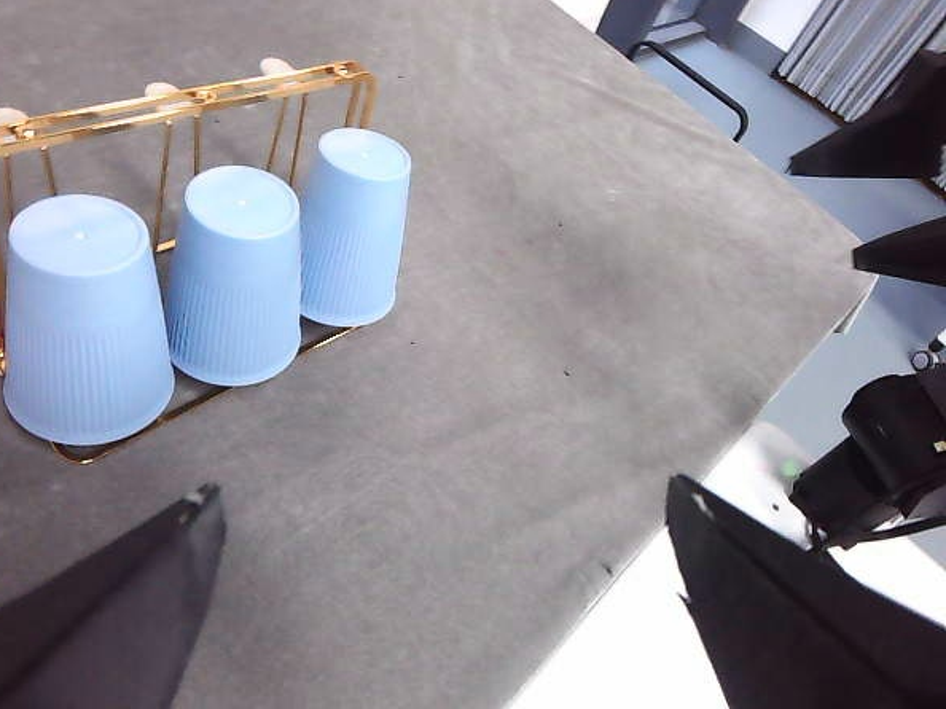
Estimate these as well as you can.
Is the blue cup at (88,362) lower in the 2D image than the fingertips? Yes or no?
no

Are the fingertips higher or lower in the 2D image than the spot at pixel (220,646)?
higher

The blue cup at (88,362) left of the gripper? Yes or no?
yes

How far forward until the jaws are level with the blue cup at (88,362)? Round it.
8in

